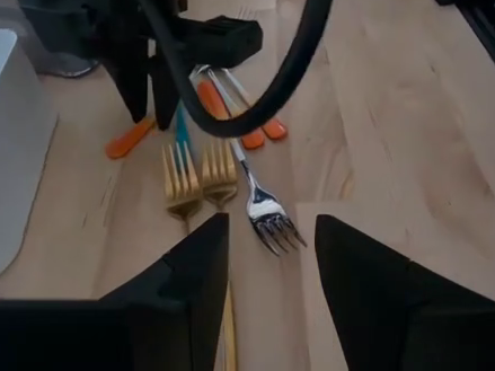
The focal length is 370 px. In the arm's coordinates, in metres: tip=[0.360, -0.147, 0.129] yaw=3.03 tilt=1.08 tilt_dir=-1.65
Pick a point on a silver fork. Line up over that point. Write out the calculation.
Silver fork: at (265, 209)
Going straight down, the gripper lands at: (278, 357)
Offset right in the image ≈ -0.004 m
Offset up in the image ≈ 0.097 m
Image right, in the arm's axes = (cos(yaw), sin(yaw)) = (cos(3.03), sin(3.03)) = (-0.994, 0.111)
Image up, in the arm's axes = (-sin(yaw), cos(yaw)) = (-0.111, -0.994)
Move = offset right × image right + offset up × image up = -0.004 × (-0.994, 0.111) + 0.097 × (-0.111, -0.994) = (-0.007, -0.097) m
New position = tip + move = (0.360, -0.147) + (-0.007, -0.097) = (0.353, -0.244) m
Distance to move = √((-0.007)² + (-0.097)²) = 0.097 m
Already lined up (within 0.02 m)? 0.097 ≥ 0.02, so no
